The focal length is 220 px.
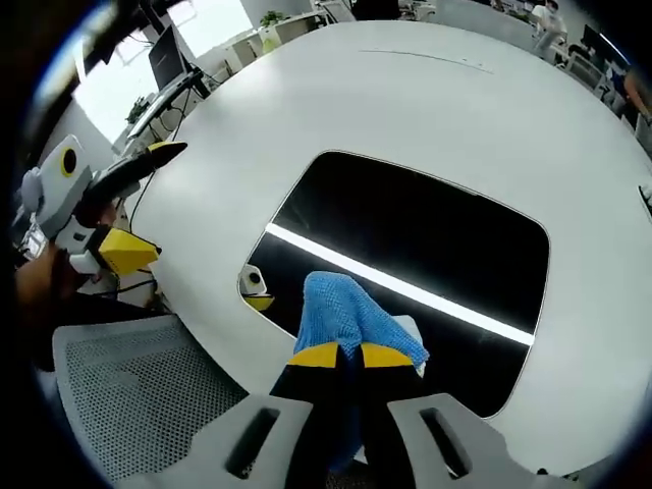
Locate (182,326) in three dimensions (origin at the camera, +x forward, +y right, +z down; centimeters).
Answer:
(18.2, -17.2, 8.7)

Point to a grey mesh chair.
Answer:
[132,392]

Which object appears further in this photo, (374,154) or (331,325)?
(374,154)

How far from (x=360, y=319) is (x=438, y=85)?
1.093 ft

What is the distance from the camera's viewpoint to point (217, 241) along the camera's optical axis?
19.9cm

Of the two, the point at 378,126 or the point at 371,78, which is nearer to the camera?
the point at 378,126

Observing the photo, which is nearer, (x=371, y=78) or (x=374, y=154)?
(x=374, y=154)

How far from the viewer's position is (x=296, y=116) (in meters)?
0.249

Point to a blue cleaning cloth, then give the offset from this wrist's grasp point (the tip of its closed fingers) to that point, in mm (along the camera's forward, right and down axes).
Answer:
(346, 316), offset (-9, -6, -16)

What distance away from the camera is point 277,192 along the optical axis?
0.664 feet

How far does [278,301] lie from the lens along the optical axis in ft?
0.518

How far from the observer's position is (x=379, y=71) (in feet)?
0.863

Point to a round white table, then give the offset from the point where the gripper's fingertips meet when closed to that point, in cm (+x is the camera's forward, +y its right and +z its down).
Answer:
[428,112], offset (7.5, 9.8, -21.8)

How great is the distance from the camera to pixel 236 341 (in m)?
0.156

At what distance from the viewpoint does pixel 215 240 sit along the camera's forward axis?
20.1cm

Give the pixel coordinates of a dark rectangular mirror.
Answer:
(428,255)

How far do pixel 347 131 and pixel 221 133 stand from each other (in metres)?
0.232

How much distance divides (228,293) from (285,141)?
18.4 cm

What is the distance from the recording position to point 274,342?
0.149 m

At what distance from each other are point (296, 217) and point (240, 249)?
0.206 ft

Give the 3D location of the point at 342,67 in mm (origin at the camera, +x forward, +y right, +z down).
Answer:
(293, 10, -334)
